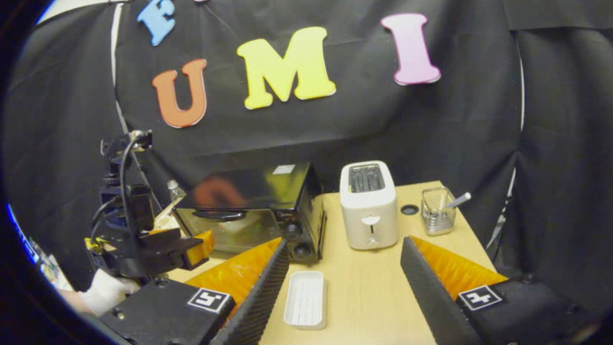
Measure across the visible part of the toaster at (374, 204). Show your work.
Real size ≈ 11.4 cm
Opposite edges: (342, 210), (396, 201)
Apparent size = √((396 - 342)² + (210 - 201)²) = 55 px
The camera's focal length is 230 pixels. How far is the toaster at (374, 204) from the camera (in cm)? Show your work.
Depth = focal length · real size / apparent size = 230 · 11.4 / 55 = 47.7 cm
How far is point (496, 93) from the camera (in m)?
0.70
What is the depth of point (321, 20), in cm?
70.2
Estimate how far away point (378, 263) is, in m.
0.46
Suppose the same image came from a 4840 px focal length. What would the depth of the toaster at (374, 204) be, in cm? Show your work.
Depth = focal length · real size / apparent size = 4840 · 11.4 / 55 = 1003.2 cm
